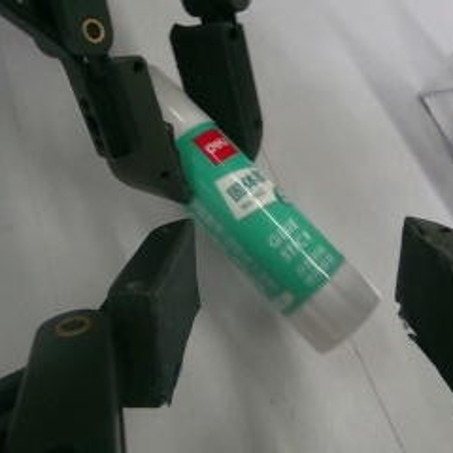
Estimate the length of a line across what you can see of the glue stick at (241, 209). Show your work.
Real size ≈ 2.2 cm
Opposite edges: (213, 237), (270, 182)
Size in pixels = √((270 - 213)² + (237 - 182)²) = 79 px
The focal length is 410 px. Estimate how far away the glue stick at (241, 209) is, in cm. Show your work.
Distance = focal length × real size / size in pixels = 410 × 2.2 / 79 = 11.4 cm
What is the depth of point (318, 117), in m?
0.198
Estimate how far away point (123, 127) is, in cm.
10.0
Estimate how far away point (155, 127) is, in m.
0.100
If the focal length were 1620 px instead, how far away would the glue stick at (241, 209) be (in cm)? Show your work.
Distance = focal length × real size / size in pixels = 1620 × 2.2 / 79 = 45.1 cm
